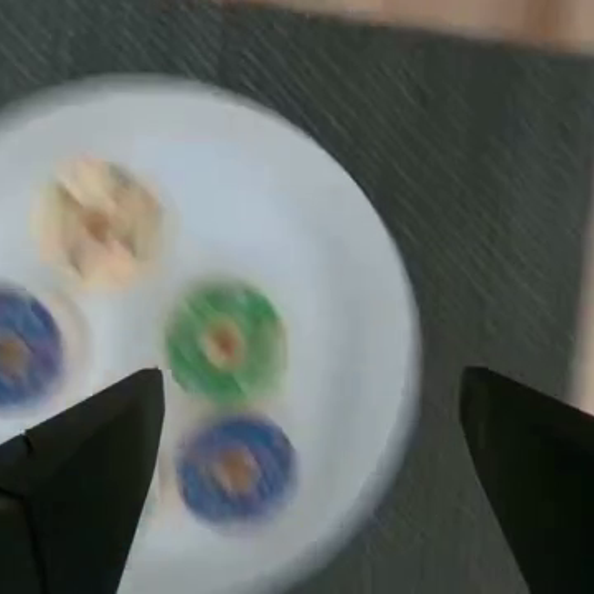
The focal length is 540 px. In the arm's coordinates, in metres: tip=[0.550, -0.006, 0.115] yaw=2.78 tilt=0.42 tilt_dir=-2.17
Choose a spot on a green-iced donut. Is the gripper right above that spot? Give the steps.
Green-iced donut: at (225, 339)
Going straight down, the gripper lands at: (272, 368)
Offset right in the picture ≈ -0.017 m
Offset up in the picture ≈ 0.011 m
Picture right, in the arm's axes = (cos(yaw), sin(yaw)) = (cos(2.78), sin(2.78)) = (-0.935, 0.354)
Picture up, in the arm's axes = (-sin(yaw), cos(yaw)) = (-0.354, -0.935)
Move = offset right × picture right + offset up × picture up = -0.017 × (-0.935, 0.354) + 0.011 × (-0.354, -0.935) = (0.012, -0.016) m
Goal = tip + move = (0.550, -0.006) + (0.012, -0.016) = (0.562, -0.022) m
Distance to move = √(0.012² + (-0.016)²) = 0.02000 m
Lined up (within 0.02 m)? 0.02000 ≥ 0.02, so no
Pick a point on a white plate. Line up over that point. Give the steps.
White plate: at (273, 221)
Going straight down, the gripper lands at: (272, 368)
Offset right in the picture ≈ 0.002 m
Offset up in the picture ≈ 0.056 m
Picture right, in the arm's axes = (cos(yaw), sin(yaw)) = (cos(2.78), sin(2.78)) = (-0.935, 0.354)
Picture up, in the arm's axes = (-sin(yaw), cos(yaw)) = (-0.354, -0.935)
Move = offset right × picture right + offset up × picture up = 0.002 × (-0.935, 0.354) + 0.056 × (-0.354, -0.935) = (-0.022, -0.052) m
Goal = tip + move = (0.550, -0.006) + (-0.022, -0.052) = (0.528, -0.058) m
Distance to move = √((-0.022)² + (-0.052)²) = 0.056 m
Lined up before the move (within 0.02 m)? 0.056 ≥ 0.02, so no
